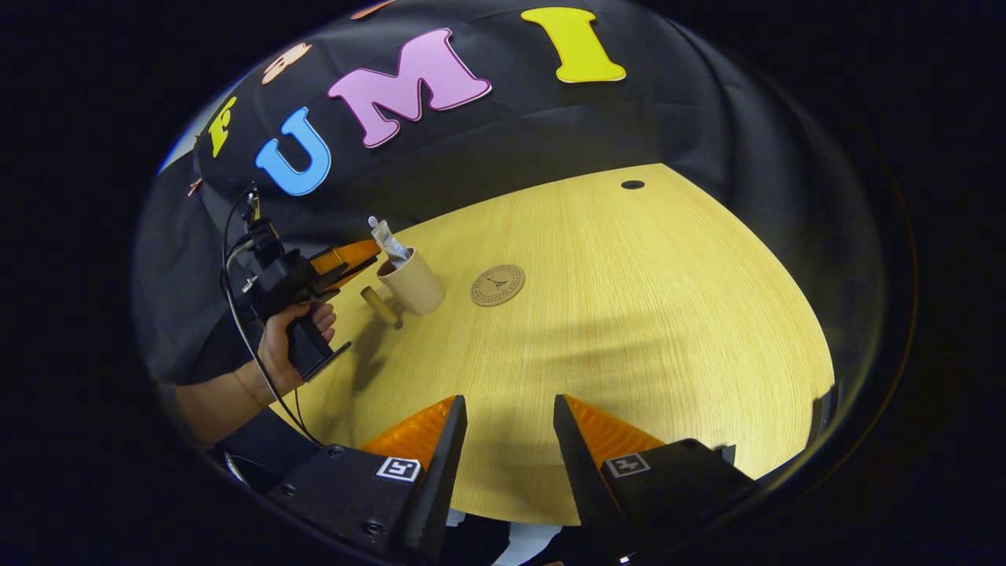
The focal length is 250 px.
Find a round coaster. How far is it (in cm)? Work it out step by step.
Position in the image: (497, 284)
Edge pixels: (472, 298), (523, 272)
Size in the image = √((523 - 472)² + (298 - 272)²) = 57 px
Real size ≈ 8.9 cm
Distance from the camera = focal length × real size / size in the image = 250 × 8.9 / 57 = 39.0 cm
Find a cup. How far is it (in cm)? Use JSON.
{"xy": [416, 284], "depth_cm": 38.2}
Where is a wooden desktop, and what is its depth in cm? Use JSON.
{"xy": [644, 314], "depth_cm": 24.1}
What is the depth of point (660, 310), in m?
0.235
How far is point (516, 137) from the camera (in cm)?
50.3
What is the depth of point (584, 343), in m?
0.249
